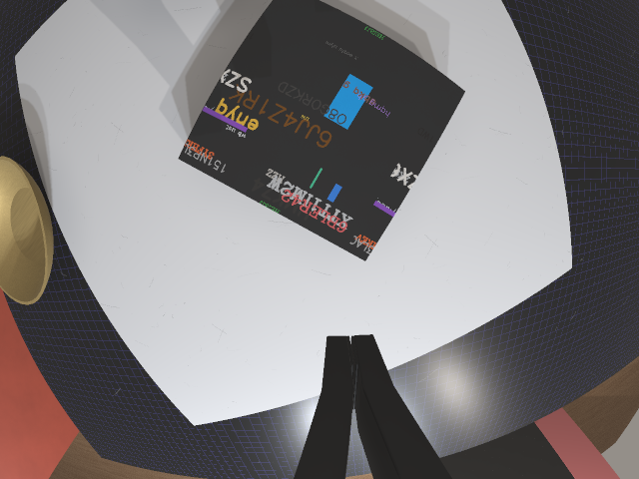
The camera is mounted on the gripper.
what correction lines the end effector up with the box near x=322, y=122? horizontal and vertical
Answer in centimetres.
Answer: 0.9 cm left and 9.2 cm up to line up with the box near x=322, y=122.
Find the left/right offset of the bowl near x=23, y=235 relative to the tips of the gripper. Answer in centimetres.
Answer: 30.5 cm left, more or less.
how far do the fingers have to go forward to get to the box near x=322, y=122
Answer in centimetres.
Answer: Still 7.8 cm.
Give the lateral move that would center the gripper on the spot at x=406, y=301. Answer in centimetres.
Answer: Close to 5.7 cm right.
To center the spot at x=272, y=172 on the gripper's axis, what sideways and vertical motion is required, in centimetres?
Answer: The move is 3.8 cm left and 6.4 cm up.
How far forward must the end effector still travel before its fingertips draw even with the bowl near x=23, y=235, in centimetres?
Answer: Something like 9.1 cm.
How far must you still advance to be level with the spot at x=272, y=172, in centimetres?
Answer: Roughly 7.6 cm.
